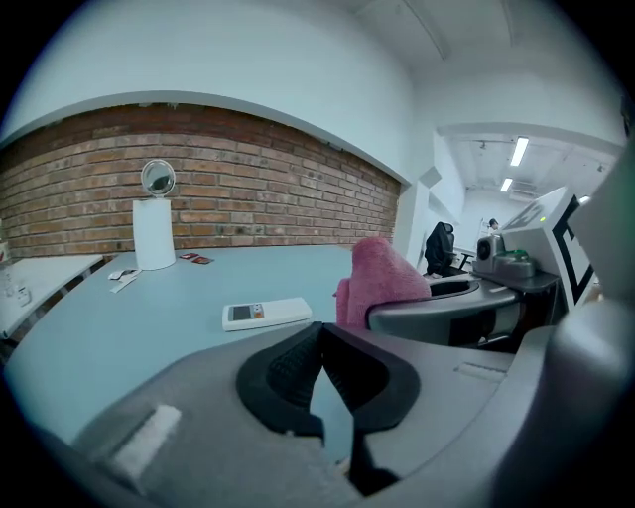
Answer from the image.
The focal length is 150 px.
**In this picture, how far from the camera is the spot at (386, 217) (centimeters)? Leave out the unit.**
140.3

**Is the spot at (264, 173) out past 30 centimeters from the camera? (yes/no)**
Yes

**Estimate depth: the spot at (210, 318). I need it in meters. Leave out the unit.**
0.222

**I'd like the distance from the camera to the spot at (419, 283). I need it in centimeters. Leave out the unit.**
10.1

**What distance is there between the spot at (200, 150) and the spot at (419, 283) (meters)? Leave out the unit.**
0.841

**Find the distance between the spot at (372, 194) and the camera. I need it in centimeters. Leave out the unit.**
119.7

